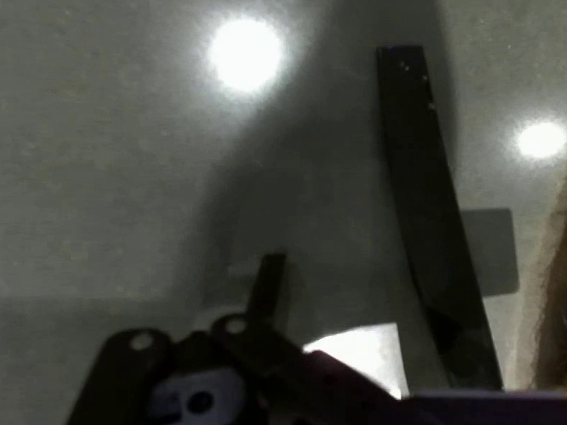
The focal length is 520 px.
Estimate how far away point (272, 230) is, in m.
0.161
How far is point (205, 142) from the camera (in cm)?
15.5
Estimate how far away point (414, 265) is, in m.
0.164
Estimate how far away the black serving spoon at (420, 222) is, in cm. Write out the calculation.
True size ≈ 2.0 cm
Edges: (399, 227), (460, 213)
Apparent size = √((460 - 399)² + (227 - 213)²) = 63 px
Distance from the camera = focal length × true size / apparent size = 520 × 2.0 / 63 = 16.5 cm
